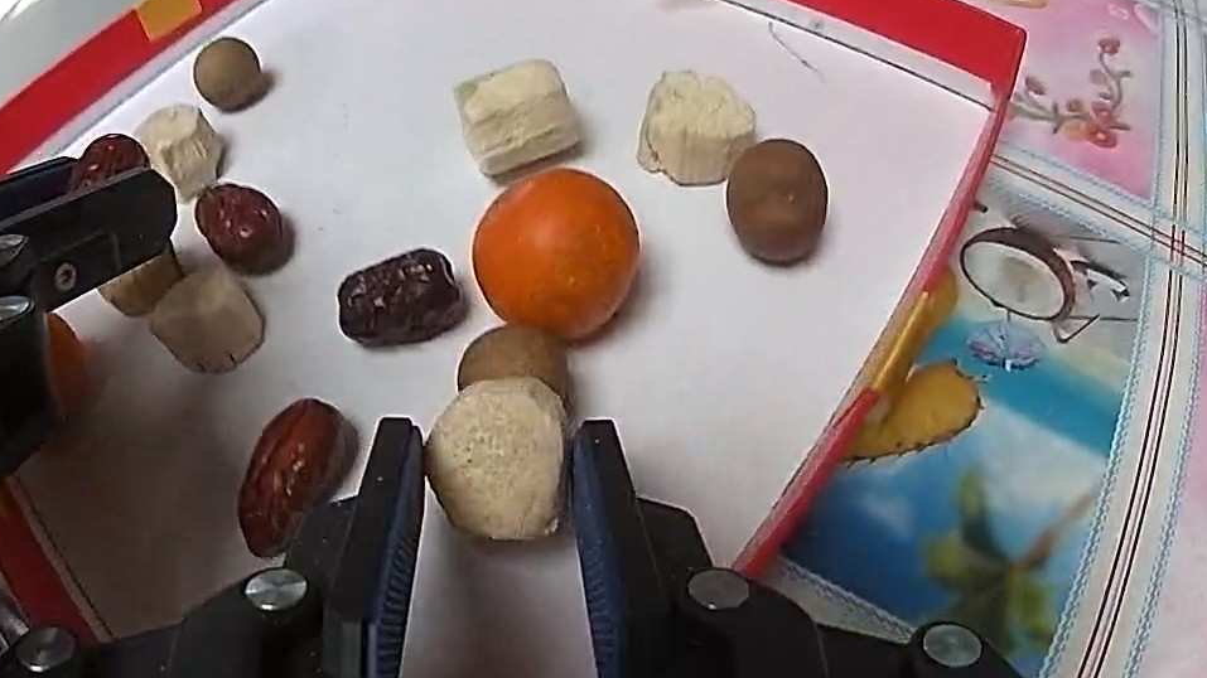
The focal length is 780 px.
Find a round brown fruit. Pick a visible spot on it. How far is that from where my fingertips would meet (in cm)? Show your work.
Where the fingertips would meet: at (501, 454), depth ≈ 12.9 cm
Round brown fruit: at (773, 180), depth ≈ 15.8 cm
Ahead = object depth − fingertip depth = 15.8 − 12.9 = 2.9 cm
Right of the fingertips ≈ 5.8 cm
Down from the fingertips ≈ -4.9 cm
Total distance = √(ahead² + right² + down²) = √(2.9² + 5.8² + (-4.9)²) = 8.1 cm
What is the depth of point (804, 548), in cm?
13.1
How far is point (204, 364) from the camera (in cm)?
16.8
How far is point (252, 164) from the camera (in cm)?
21.9
